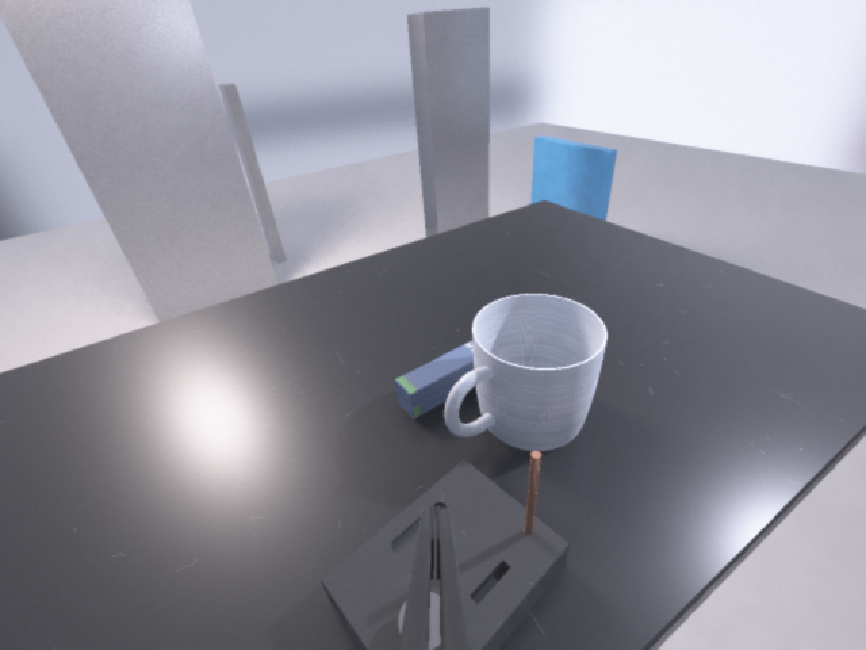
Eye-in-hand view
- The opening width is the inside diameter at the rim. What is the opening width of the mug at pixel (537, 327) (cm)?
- about 9.4 cm
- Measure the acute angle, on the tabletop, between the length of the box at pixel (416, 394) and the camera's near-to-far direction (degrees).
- about 58 deg
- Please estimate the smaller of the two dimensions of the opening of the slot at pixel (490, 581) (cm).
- about 0.6 cm
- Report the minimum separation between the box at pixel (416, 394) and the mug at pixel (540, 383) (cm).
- about 0.9 cm
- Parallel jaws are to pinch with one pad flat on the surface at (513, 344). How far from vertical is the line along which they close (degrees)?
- about 86 deg
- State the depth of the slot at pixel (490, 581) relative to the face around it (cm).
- about 0.7 cm
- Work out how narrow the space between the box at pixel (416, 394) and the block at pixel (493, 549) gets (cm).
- about 7.5 cm
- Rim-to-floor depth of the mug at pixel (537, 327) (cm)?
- about 8.4 cm
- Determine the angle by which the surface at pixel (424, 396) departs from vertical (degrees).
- about 1 deg
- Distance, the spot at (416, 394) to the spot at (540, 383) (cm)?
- about 11.3 cm
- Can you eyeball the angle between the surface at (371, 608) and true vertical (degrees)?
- about 90 deg
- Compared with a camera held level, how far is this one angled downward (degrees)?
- about 35 deg
